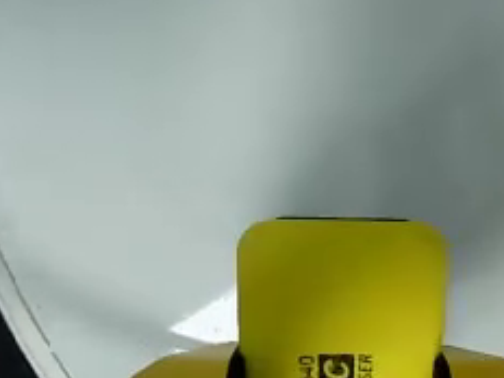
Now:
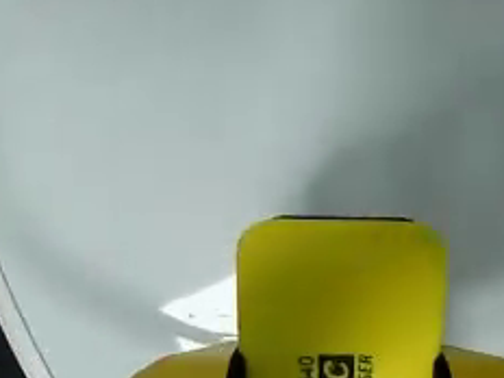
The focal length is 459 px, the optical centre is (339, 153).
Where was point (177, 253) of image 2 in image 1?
[178, 265]
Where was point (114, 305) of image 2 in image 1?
[123, 321]
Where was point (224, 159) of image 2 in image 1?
[215, 171]
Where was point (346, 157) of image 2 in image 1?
[331, 158]
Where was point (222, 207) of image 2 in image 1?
[217, 217]
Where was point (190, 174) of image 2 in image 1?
[183, 189]
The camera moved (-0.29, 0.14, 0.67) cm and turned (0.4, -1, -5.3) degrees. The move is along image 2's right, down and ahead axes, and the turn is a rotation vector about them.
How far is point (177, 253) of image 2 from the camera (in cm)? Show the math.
Same point in image 1: (178, 265)
Lens distortion: too large to triangulate
Depth by eye ≈ 16.2 cm
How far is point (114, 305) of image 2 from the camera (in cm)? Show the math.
Same point in image 1: (123, 321)
Lens distortion: too large to triangulate
Depth by eye ≈ 16.2 cm
